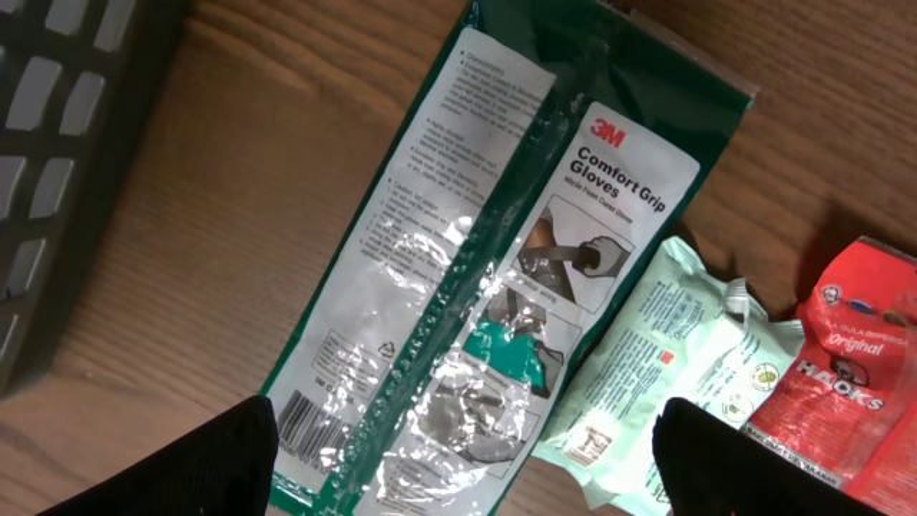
Along the approach vector, what's the offset from the TCP to the green glove package at <570, 122>?
146 mm
Left of the end effector or right of it, where's the green glove package at <570, 122>?
right
From what the wrist cam shows, up or down to be dead-on the green glove package at <570, 122>?
up
